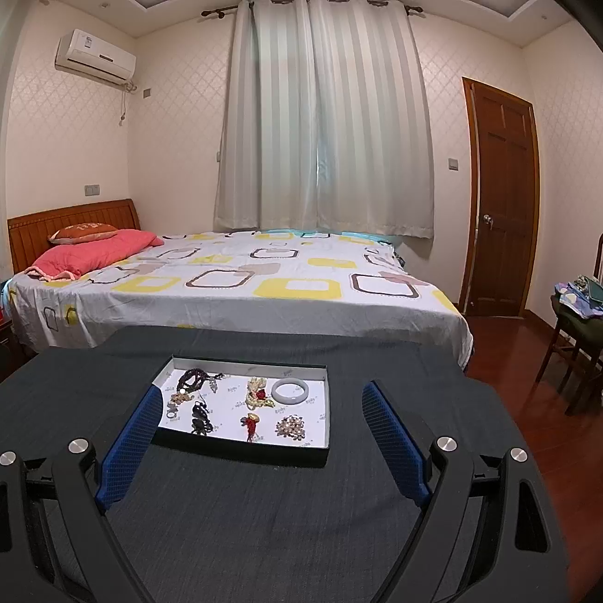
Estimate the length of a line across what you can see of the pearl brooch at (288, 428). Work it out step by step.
Actual size: about 4.5 cm
Edges: (275, 428), (304, 428)
Apparent size = 304 - 275 = 29 px
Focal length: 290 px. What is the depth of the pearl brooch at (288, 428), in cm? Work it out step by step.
Depth = focal length * actual size / apparent size = 290 * 4.5 / 29 = 45.0 cm
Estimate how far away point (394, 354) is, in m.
0.629
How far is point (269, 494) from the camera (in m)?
0.311
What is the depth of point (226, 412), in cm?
46.2
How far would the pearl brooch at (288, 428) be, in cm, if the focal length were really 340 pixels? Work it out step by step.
Depth = focal length * actual size / apparent size = 340 * 4.5 / 29 = 52.8 cm
